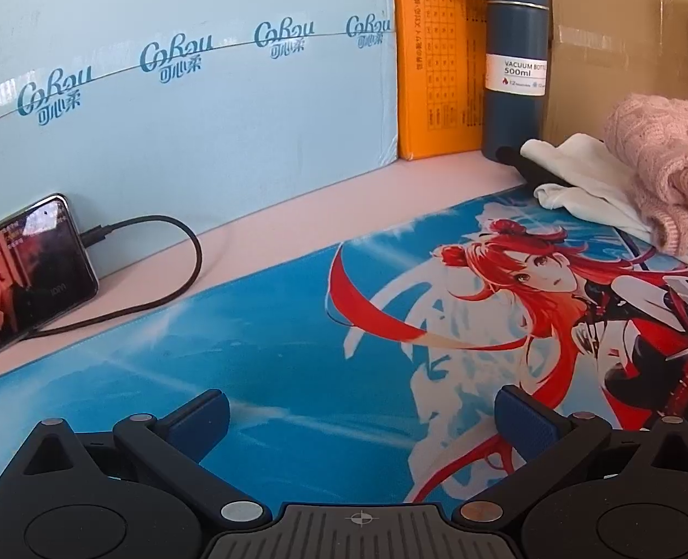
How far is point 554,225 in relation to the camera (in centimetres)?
26.9

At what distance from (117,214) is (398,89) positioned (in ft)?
0.921

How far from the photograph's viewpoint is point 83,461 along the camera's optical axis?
0.222 ft

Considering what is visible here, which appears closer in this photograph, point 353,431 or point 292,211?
point 353,431

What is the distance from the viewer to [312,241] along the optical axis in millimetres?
275

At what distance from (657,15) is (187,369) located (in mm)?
649

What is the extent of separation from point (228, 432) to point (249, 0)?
0.278 metres

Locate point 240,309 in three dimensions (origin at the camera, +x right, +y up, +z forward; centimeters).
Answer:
(-5.6, -1.6, 21.5)

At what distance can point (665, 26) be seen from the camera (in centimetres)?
34.2

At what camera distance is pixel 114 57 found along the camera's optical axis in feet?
0.664

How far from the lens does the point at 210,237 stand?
0.292 meters

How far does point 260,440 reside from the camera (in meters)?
0.144

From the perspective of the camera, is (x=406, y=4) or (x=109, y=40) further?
(x=406, y=4)

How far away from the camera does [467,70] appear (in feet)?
1.258

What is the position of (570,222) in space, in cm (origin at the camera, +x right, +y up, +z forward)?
(17.0, 4.4, 27.2)

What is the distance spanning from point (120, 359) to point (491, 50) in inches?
16.01

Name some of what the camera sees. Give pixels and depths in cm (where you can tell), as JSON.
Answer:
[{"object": "phone", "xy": [1, 288]}, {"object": "cable", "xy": [198, 255]}, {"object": "light blue box", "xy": [154, 69], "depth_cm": 22.4}]

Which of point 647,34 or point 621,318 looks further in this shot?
point 647,34
